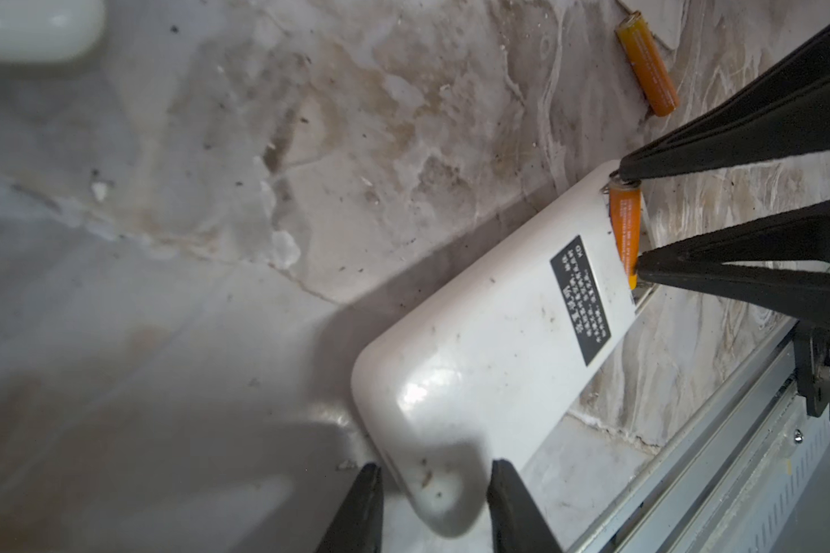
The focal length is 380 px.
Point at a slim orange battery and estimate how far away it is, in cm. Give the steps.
Location: (633, 33)
Edge pixels: (626, 19), (670, 112)
Apparent span = √((670 − 626)² + (112 − 19)²) = 103 px
Real span ≈ 4.3 cm
Depth = focal length × real span / apparent span = 380 × 4.3 / 103 = 15.9 cm
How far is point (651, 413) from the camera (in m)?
0.182
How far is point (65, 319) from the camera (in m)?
0.073
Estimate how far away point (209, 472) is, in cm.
8.6
